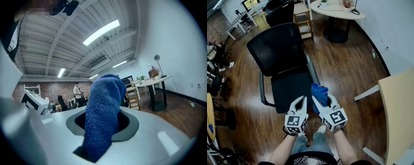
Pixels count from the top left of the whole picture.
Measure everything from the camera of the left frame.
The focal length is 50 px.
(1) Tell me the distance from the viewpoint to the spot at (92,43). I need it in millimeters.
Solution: Roughly 1923 millimeters
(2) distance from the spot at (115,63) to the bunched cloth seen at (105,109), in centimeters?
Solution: Roughly 521 centimeters
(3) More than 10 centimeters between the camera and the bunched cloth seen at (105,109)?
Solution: No
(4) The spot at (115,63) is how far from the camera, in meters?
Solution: Roughly 4.72 meters
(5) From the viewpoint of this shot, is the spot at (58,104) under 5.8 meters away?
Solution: Yes
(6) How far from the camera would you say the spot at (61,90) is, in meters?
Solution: Roughly 3.16 meters
